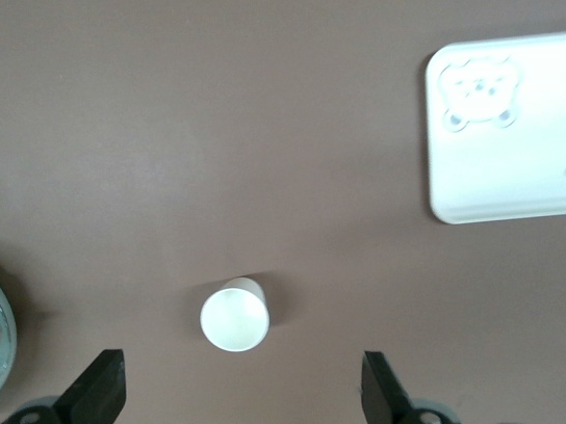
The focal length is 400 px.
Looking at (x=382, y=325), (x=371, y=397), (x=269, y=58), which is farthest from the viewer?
(x=382, y=325)

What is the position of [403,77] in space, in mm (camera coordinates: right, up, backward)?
(151, 170, -516)

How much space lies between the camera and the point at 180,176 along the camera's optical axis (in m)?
0.523

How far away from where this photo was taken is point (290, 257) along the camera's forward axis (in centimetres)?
53.9

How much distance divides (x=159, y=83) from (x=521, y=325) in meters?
0.582

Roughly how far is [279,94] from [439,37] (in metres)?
0.211

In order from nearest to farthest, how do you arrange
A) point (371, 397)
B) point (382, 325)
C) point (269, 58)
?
point (371, 397) < point (269, 58) < point (382, 325)

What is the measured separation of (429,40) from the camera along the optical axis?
512 millimetres

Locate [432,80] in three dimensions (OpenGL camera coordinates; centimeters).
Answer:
(18.7, 16.5, -51.4)

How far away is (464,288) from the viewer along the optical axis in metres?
0.549

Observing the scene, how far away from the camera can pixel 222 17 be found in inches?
19.77

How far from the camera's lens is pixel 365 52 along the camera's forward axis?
51.2 centimetres

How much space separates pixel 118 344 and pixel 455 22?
0.613 meters

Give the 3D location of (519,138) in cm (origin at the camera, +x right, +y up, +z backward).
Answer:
(30.3, 9.4, -52.7)

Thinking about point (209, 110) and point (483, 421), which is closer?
point (209, 110)

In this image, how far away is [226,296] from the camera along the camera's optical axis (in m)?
0.462

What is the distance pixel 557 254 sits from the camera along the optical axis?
54.7 cm

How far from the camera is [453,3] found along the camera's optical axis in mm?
508

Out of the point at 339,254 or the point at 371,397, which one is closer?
the point at 371,397

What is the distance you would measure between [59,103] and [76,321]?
0.965ft

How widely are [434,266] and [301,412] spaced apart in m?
0.276

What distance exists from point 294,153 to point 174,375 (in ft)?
1.150
